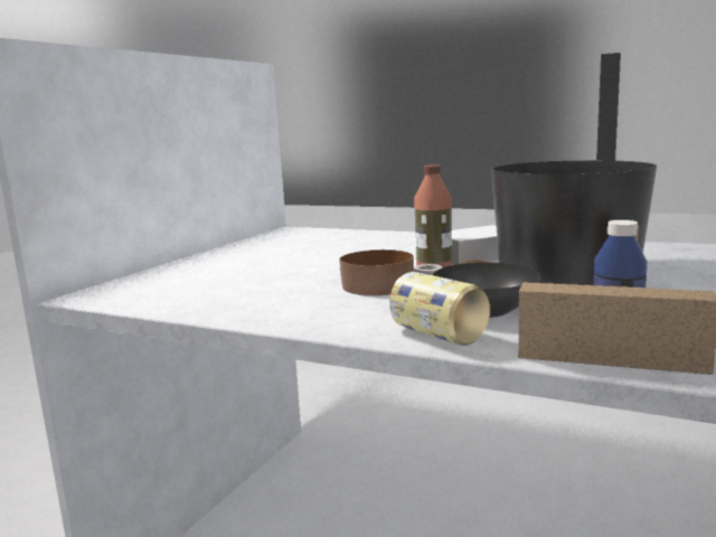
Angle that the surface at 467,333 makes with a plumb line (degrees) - 0 deg
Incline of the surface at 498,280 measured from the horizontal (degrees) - 54 deg
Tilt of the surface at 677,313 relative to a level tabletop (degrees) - 90 deg
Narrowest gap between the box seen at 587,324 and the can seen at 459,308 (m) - 0.046 meters
